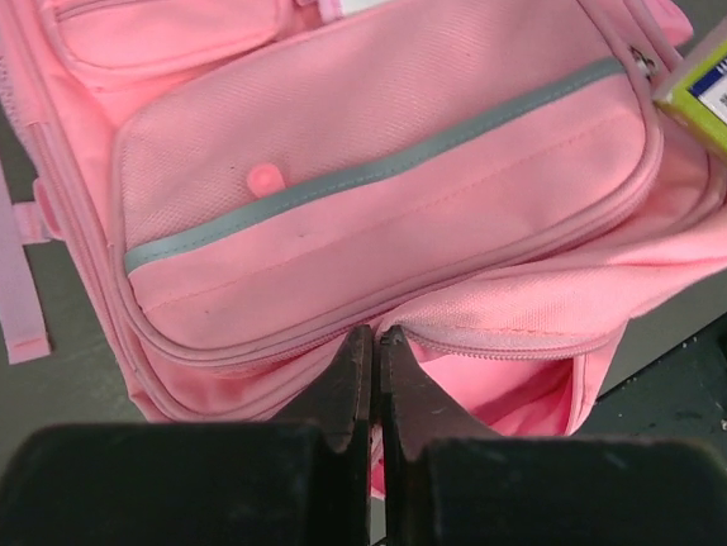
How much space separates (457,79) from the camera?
0.192 metres

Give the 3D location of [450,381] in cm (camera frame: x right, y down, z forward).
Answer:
(4.9, 6.2, 28.0)

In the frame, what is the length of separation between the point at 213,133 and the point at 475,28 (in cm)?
11.4

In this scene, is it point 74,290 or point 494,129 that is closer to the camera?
point 494,129

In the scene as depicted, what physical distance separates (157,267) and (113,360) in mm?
205

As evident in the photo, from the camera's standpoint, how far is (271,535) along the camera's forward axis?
31 mm

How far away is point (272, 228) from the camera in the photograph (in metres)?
0.167

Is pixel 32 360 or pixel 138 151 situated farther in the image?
pixel 32 360

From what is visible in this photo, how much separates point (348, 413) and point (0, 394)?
346 mm

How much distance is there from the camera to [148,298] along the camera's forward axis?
0.536 ft

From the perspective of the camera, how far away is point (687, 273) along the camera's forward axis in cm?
15.7

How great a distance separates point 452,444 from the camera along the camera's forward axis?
0.034 metres

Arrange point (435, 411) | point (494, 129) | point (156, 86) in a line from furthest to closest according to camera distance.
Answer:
1. point (156, 86)
2. point (494, 129)
3. point (435, 411)

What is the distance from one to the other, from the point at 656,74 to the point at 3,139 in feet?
1.176

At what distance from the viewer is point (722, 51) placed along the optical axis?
0.521ft

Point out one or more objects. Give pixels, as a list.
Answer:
- grey-zipped pocket (384,164)

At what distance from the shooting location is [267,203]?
17.0 centimetres

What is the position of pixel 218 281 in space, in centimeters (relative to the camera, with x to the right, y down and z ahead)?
(-4.8, 0.3, 16.4)
